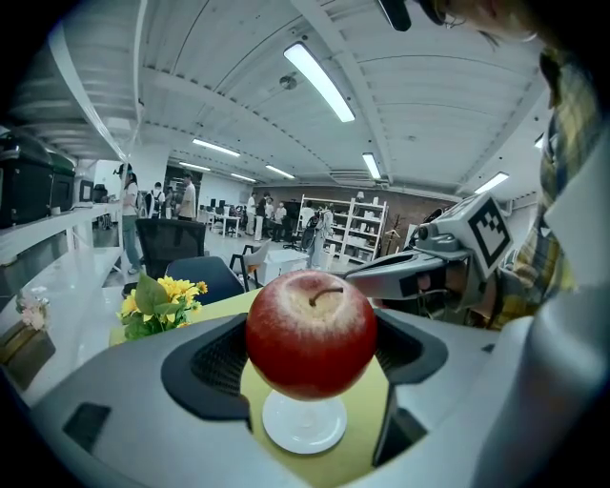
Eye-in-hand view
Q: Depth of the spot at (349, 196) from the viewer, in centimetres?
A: 456.6 cm
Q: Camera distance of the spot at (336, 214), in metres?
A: 4.676 m
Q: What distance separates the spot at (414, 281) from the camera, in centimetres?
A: 12.0 cm
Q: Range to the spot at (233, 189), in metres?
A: 5.653 m
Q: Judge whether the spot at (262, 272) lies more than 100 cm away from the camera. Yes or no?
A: yes
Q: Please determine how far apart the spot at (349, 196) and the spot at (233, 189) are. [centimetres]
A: 478.3 cm
